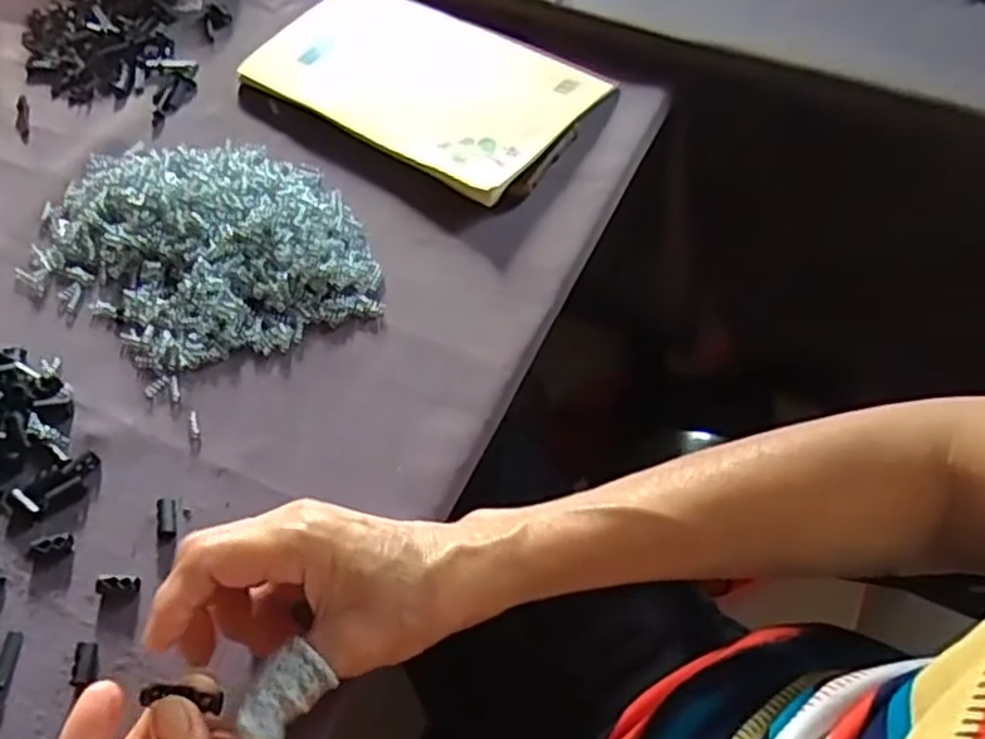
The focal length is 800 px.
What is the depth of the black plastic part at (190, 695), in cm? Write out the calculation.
Edges: (140, 692), (223, 703)
Actual span ≈ 3.1 cm
Apparent span = √((223 − 140)² + (703 − 692)²) = 84 px
Depth = focal length × actual span / apparent span = 800 × 3.1 / 84 = 29.5 cm
